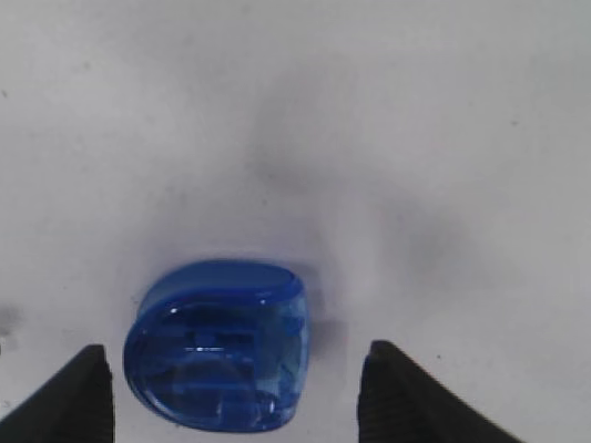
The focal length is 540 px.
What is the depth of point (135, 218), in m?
0.125
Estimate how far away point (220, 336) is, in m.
0.117
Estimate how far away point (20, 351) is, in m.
0.137
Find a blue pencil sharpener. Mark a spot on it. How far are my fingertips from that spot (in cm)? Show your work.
Where the fingertips would meet: at (233, 358), depth ≈ 12.1 cm
Blue pencil sharpener: at (218, 346), depth ≈ 11.7 cm
Forward = object depth − fingertip depth = 11.7 − 12.1 = -0.4 cm
Right of the fingertips ≈ -0.3 cm
Down from the fingertips ≈ -0.3 cm
Straight-line distance = √(forward² + right² + down²) = √((-0.4)² + (-0.3)² + (-0.3)²) = 0.6 cm
